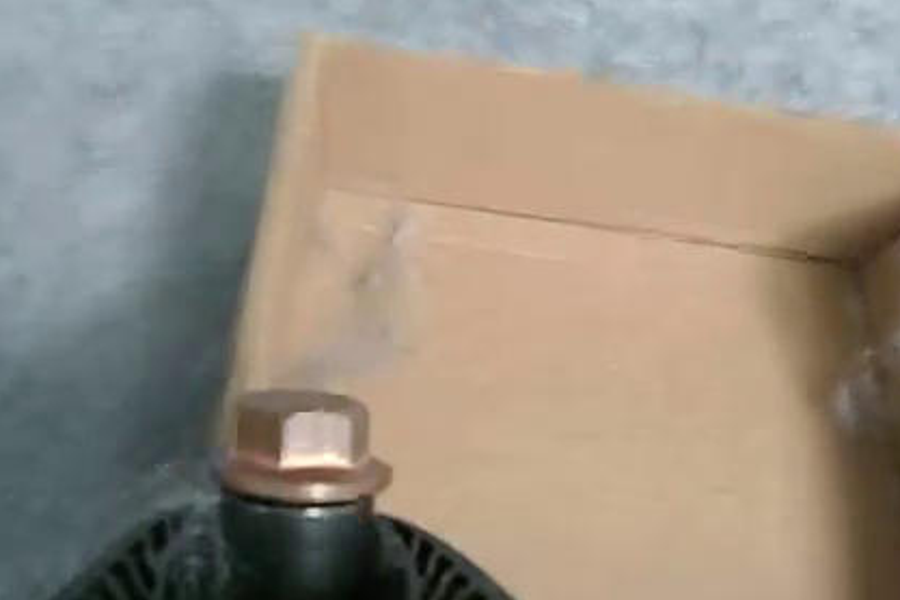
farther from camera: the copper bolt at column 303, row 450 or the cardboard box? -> The cardboard box.
